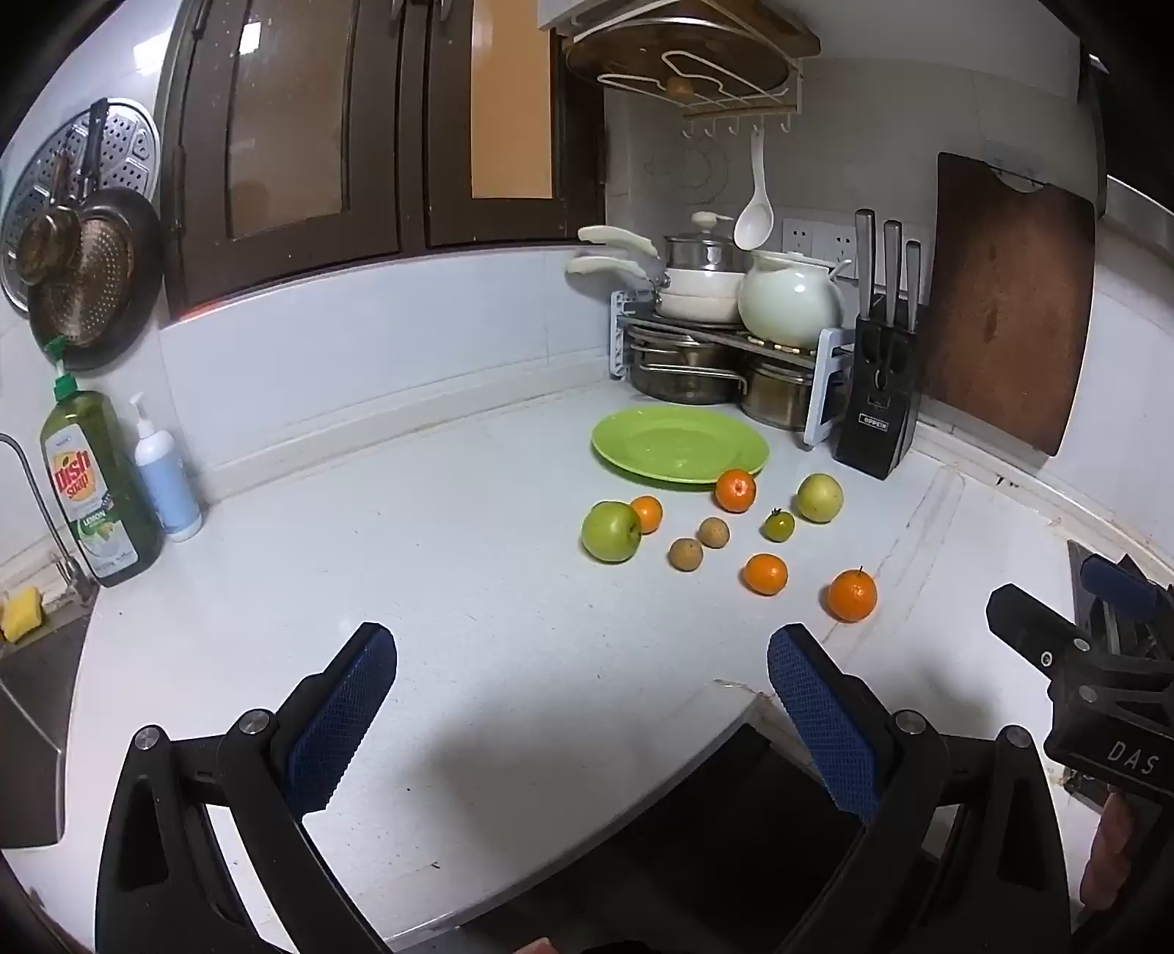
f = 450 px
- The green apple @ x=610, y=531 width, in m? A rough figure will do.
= 0.05
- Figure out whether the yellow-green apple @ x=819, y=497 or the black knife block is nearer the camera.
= yellow-green apple
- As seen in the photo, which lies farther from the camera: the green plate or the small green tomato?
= green plate
